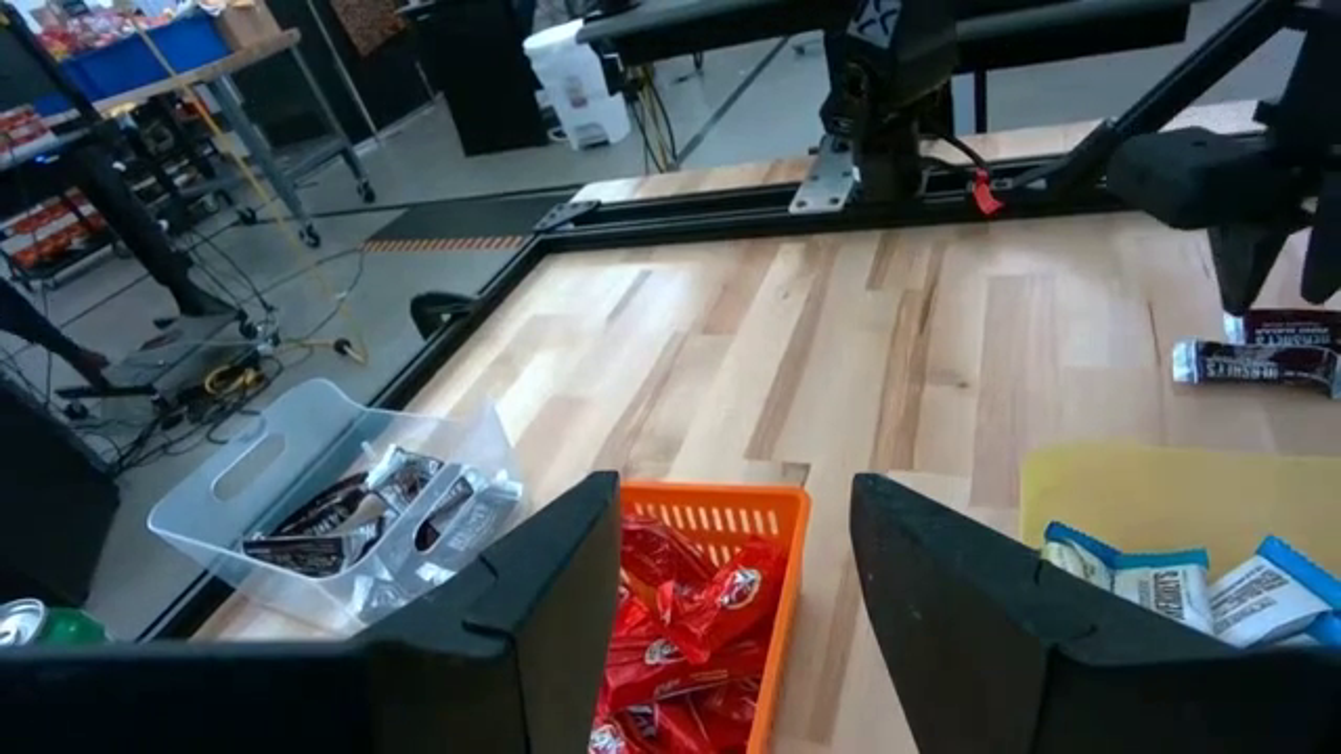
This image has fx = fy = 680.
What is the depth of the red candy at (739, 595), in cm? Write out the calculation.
Real size ≈ 5.7 cm
Edges: (664, 632), (783, 574)
Size in the image = sqrt((783 - 664)^2 + (632 - 574)^2) = 132 px
Depth = focal length * real size / size in the image = 680 * 5.7 / 132 = 29.4 cm
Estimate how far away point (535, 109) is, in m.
4.411
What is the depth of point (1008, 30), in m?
0.757
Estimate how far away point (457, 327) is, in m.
0.640
